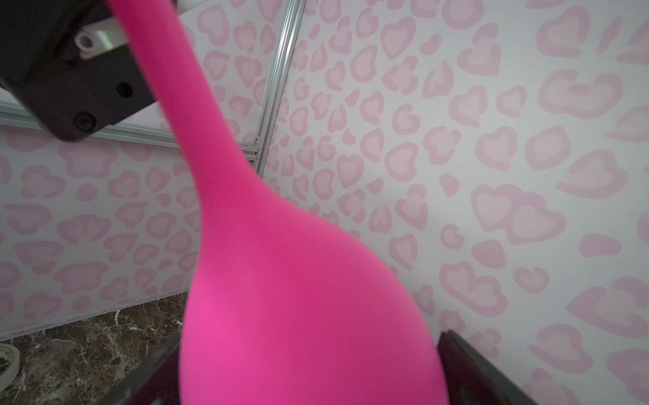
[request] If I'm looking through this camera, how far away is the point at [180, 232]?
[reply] Estimated at 27.6 inches.
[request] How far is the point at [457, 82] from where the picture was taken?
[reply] I'd say 18.1 inches.
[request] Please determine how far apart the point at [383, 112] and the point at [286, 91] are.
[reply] About 12.0 inches.
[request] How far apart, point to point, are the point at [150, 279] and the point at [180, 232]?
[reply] It's about 5.7 inches.
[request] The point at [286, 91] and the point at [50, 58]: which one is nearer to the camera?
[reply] The point at [50, 58], by the look of it.
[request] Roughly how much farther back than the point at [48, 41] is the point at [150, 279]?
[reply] About 24.4 inches further away.
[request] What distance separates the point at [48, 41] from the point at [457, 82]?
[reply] 20.5 inches
